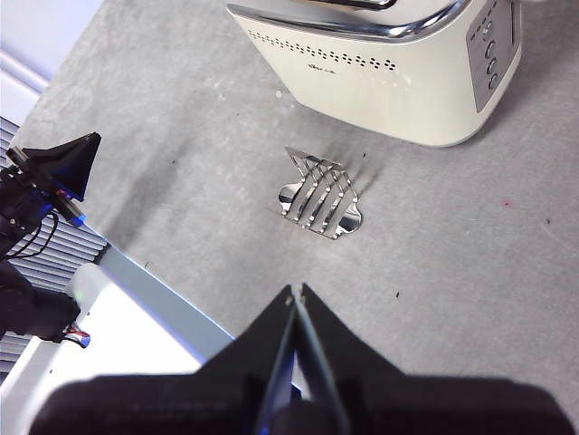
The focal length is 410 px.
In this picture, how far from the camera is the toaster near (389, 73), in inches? 13 in
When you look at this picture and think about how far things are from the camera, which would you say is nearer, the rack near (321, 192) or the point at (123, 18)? the rack near (321, 192)
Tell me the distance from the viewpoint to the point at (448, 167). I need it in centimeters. 42 cm
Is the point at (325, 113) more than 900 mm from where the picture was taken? no
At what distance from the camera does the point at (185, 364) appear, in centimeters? 48 cm
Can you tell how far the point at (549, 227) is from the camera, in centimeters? 36 cm
